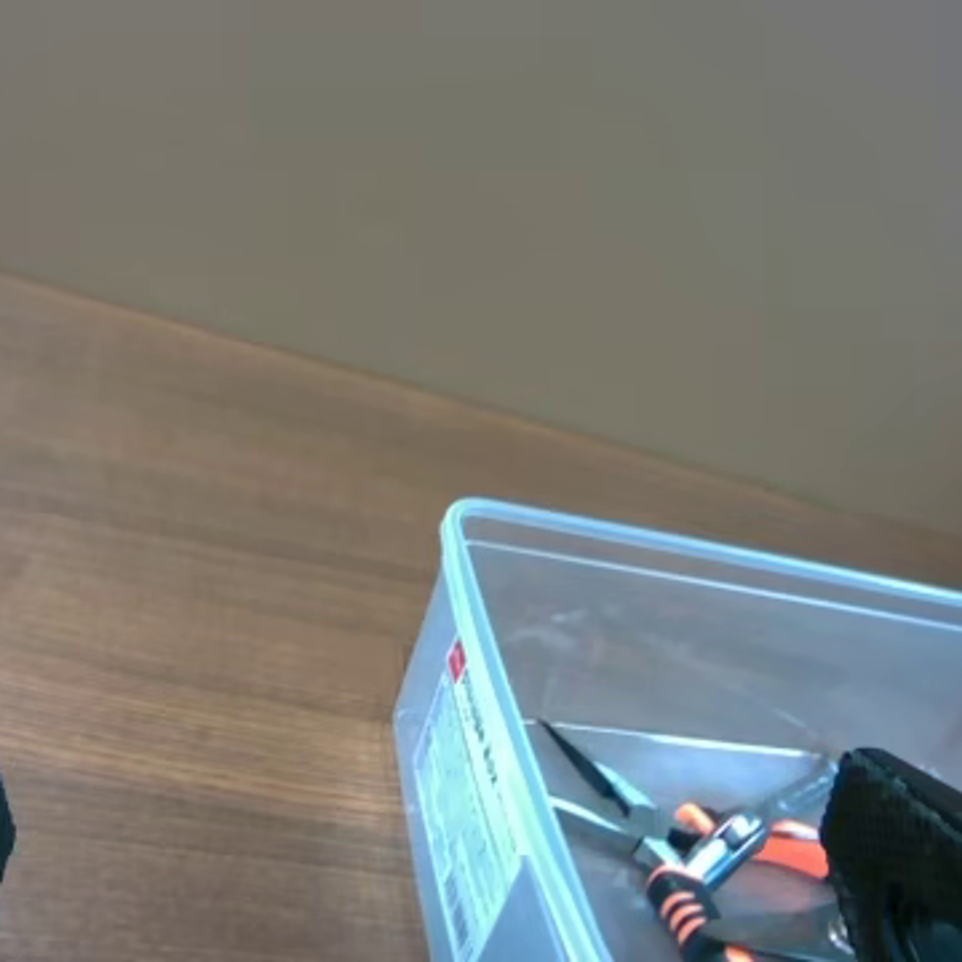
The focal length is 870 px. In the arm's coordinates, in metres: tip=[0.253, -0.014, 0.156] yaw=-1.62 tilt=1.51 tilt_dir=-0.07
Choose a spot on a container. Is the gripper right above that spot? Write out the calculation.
Container: pixel (722, 658)
Going straight down, the gripper lands: below the image
Offset right in the image: about 0.179 m
Offset up in the image: about 0.220 m
Image right, in the arm's axes = (cos(yaw), sin(yaw)) = (cos(-1.62), sin(-1.62)) = (-0.049, -0.999)
Image up, in the arm's axes = (-sin(yaw), cos(yaw)) = (0.999, -0.049)
Move = offset right * image right + offset up * image up = 0.179 * (-0.049, -0.999) + 0.220 * (0.999, -0.049) = (0.211, -0.190) m
Target = tip + move = (0.253, -0.014) + (0.211, -0.190) = (0.464, -0.204) m
Length of the move = sqrt(0.211^2 + (-0.190)^2) = 0.284 m
Lined up (within 0.02 m)? 0.284 >= 0.02, so no
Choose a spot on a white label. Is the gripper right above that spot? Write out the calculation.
White label: pixel (460, 762)
Going straight down, the gripper lands: below the image
Offset right in the image: about 0.051 m
Offset up in the image: about 0.116 m
Image right, in the arm's axes = (cos(yaw), sin(yaw)) = (cos(-1.62), sin(-1.62)) = (-0.049, -0.999)
Image up, in the arm's axes = (-sin(yaw), cos(yaw)) = (0.999, -0.049)
Move = offset right * image right + offset up * image up = 0.051 * (-0.049, -0.999) + 0.116 * (0.999, -0.049) = (0.113, -0.057) m
Target = tip + move = (0.253, -0.014) + (0.113, -0.057) = (0.366, -0.071) m
Length of the move = sqrt(0.113^2 + (-0.057)^2) = 0.127 m
Lined up (within 0.02 m)? 0.127 >= 0.02, so no
